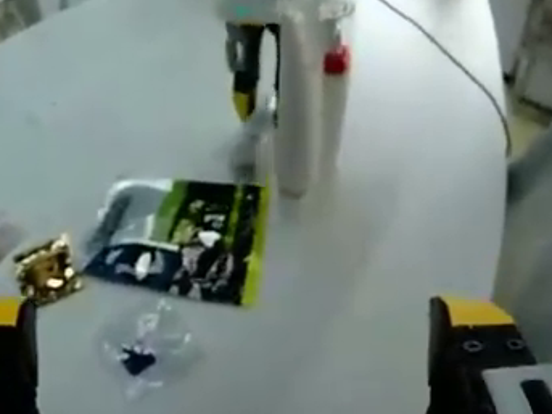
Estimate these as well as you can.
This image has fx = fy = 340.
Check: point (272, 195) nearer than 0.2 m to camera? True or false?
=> false
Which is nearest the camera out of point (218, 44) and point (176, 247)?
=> point (176, 247)
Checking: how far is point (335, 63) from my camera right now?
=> 0.233 m
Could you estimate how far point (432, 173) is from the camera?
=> 0.336 m
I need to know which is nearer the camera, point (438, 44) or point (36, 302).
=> point (36, 302)
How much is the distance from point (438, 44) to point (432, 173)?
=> 0.375 m
